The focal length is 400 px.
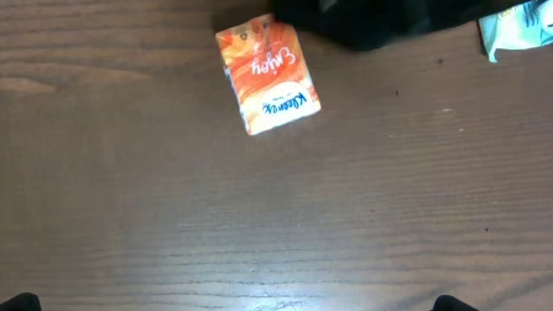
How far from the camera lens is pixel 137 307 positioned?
0.984ft

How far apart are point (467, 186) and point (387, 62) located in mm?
109

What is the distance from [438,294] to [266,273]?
0.427 ft

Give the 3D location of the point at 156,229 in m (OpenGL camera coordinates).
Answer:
(-0.093, -0.058, -0.302)

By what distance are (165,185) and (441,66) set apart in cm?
22.5

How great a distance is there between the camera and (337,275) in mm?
308

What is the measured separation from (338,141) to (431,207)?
8.5 centimetres

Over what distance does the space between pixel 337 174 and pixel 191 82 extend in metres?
0.131

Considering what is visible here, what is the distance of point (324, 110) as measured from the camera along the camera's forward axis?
0.310 meters

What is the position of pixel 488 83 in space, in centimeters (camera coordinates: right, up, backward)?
(15.4, 5.2, -31.6)

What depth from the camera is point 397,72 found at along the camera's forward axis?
1.027 feet

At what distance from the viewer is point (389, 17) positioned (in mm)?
160

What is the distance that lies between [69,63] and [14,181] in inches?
4.07

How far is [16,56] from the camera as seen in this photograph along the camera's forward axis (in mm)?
299

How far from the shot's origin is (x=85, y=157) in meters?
0.300

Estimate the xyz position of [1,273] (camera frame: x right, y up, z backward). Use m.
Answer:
(-0.221, -0.094, -0.295)

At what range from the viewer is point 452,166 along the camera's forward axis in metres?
0.314

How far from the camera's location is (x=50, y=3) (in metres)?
0.301
